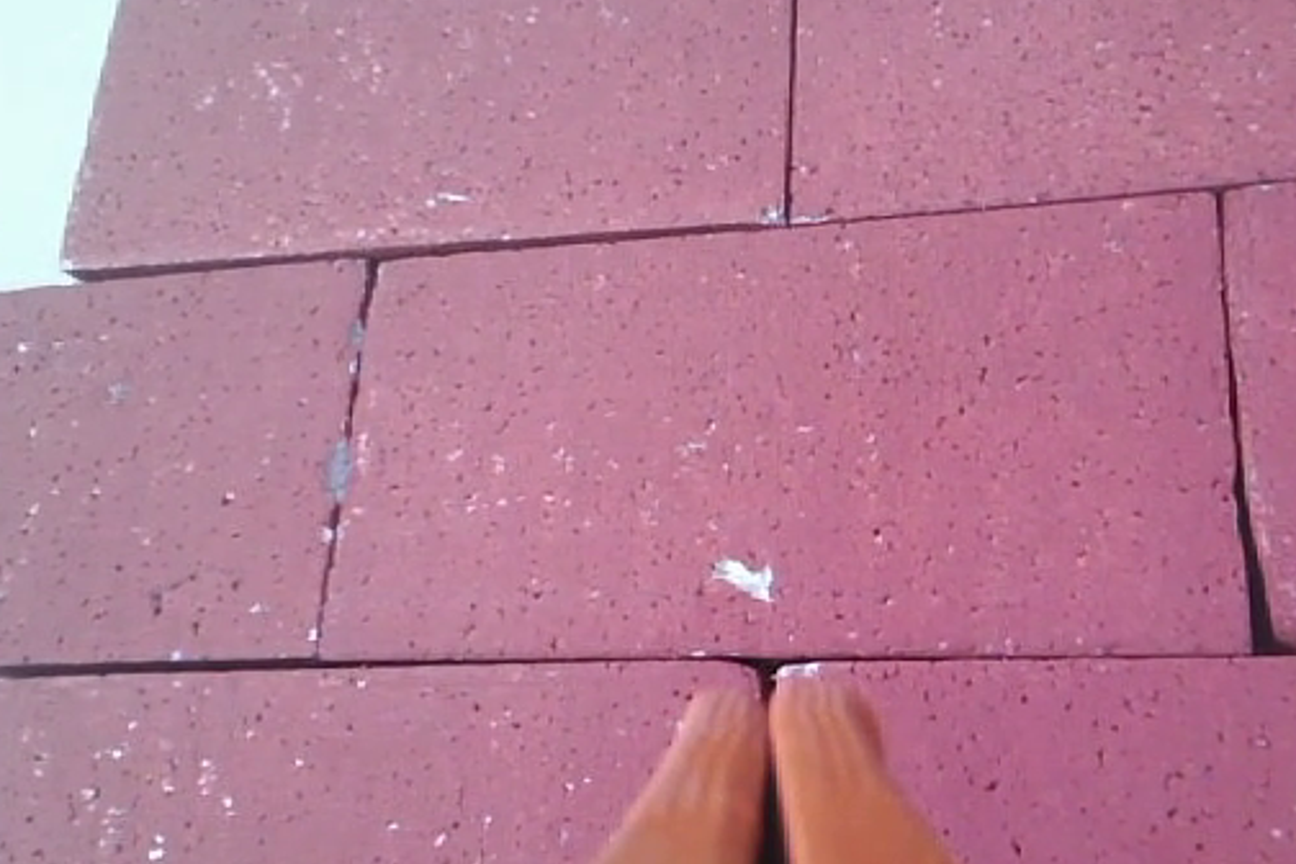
distance camera to the brick at column 952, row 423: 32.0 centimetres
the brick at column 952, row 423 grip opening: 11.5 centimetres
